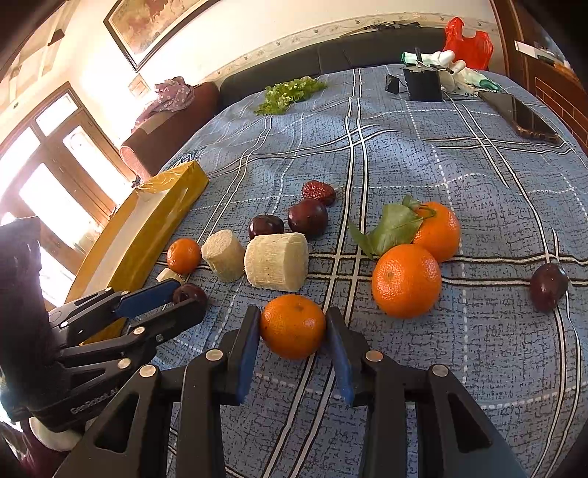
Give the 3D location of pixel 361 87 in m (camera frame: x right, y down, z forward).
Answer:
(0.137, -0.322, 0.335)

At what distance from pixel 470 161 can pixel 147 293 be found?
0.295 m

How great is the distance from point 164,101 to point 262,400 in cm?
164.0

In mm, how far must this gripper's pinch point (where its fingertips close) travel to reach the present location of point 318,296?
20

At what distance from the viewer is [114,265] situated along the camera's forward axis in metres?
0.295

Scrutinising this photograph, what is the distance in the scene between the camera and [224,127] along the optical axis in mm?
468

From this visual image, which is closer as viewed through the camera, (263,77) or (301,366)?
(301,366)

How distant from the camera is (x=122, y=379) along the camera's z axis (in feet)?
0.223

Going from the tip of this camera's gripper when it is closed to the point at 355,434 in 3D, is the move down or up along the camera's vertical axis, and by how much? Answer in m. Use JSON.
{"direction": "down", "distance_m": 0.051}

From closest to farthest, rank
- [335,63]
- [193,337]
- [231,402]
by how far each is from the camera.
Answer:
1. [231,402]
2. [193,337]
3. [335,63]

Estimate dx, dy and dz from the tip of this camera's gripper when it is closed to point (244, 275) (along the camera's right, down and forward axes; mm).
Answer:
(-36, -20, 41)

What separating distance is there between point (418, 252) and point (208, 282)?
159 millimetres

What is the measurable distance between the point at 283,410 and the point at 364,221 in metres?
0.133

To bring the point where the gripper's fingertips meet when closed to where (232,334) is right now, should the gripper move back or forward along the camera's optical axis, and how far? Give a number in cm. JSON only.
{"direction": "back", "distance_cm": 3.7}

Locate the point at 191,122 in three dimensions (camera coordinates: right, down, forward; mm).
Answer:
(-698, -927, 1284)

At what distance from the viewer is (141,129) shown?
1022 mm

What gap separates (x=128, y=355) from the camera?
3.36 inches

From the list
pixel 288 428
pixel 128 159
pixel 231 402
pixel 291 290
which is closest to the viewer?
pixel 231 402

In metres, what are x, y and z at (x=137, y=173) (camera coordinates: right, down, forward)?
(-1.022, -0.533, 1.180)

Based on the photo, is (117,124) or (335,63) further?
(117,124)

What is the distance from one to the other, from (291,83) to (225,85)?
134.5cm

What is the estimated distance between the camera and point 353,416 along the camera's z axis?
0.087m

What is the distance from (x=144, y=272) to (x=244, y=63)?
182.0cm

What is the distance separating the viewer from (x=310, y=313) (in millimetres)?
106

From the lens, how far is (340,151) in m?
0.221

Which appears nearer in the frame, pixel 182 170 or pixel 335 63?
pixel 182 170

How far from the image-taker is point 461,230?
118mm
